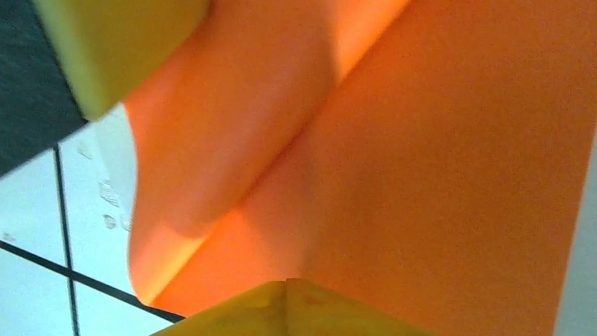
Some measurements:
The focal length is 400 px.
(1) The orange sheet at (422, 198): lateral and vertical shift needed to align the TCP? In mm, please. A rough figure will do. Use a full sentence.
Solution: In its own frame, the gripper should go toward the orange sheet at (422, 198) by 27 mm right and 30 mm up.
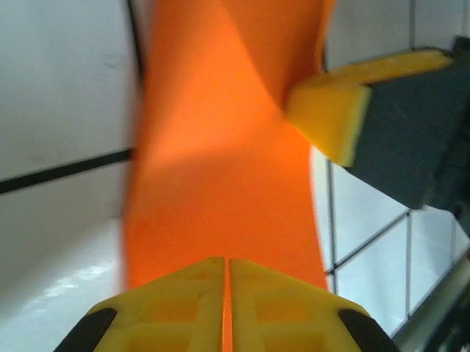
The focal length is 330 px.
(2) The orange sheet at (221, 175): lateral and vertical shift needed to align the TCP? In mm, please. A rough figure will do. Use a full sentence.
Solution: In its own frame, the gripper should go toward the orange sheet at (221, 175) by 2 mm left and 4 mm up.
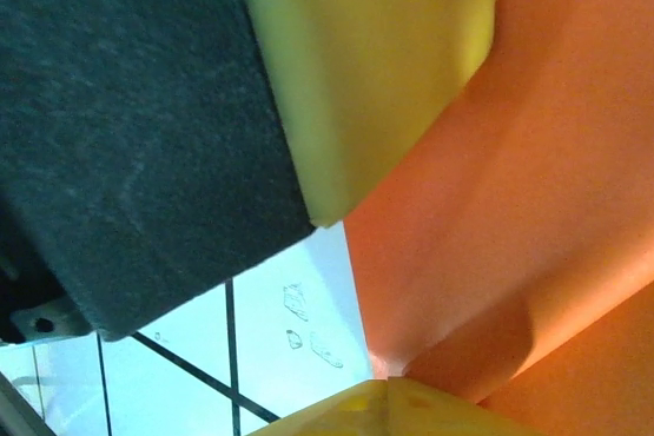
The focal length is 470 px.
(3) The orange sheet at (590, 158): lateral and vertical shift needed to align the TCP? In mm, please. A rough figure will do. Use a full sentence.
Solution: In its own frame, the gripper should go toward the orange sheet at (590, 158) by 28 mm right and 53 mm up.
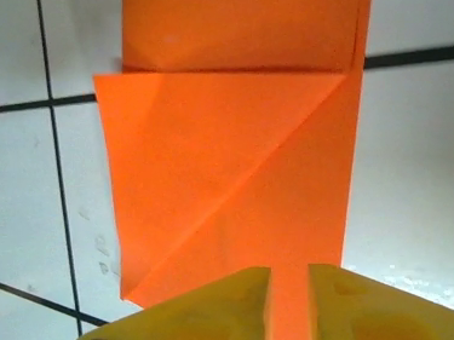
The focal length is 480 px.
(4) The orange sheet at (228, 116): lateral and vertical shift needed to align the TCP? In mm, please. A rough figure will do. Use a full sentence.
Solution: In its own frame, the gripper should go toward the orange sheet at (228, 116) by 18 mm left and 3 mm up.
